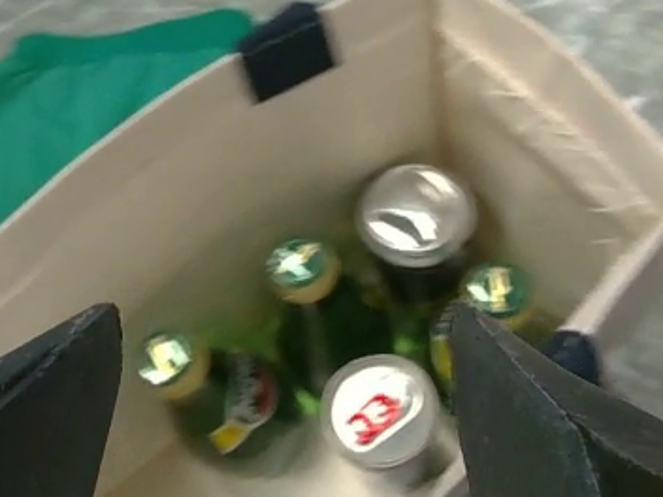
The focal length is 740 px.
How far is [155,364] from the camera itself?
12.16 inches

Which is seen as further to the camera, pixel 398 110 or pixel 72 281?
pixel 398 110

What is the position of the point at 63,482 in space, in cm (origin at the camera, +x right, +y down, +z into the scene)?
(-4.2, 3.6, 11.4)

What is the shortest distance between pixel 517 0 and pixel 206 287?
1.179ft

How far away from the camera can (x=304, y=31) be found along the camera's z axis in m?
0.278

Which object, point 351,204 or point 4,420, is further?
point 351,204

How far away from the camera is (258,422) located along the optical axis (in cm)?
37.4

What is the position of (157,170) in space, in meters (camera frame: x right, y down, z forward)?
(-0.071, -0.032, 0.299)

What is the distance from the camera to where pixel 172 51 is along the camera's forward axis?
540mm

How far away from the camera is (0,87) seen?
1.872ft

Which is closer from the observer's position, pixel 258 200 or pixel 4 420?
pixel 4 420

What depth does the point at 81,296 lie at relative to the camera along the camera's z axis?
0.313 m

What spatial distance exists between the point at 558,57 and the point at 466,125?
10.3 cm

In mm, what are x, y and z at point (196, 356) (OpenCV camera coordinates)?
(-57, 46, 313)

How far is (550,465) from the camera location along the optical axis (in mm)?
84

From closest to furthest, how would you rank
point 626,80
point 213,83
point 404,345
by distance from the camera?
point 213,83 → point 404,345 → point 626,80

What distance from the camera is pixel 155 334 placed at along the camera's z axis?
12.41 inches

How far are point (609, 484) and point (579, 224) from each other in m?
0.254

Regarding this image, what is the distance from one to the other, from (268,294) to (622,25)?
345mm

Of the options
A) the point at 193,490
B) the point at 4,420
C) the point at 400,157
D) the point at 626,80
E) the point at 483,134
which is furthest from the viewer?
the point at 626,80

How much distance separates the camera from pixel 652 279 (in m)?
0.239

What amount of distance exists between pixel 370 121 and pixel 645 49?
0.307 meters
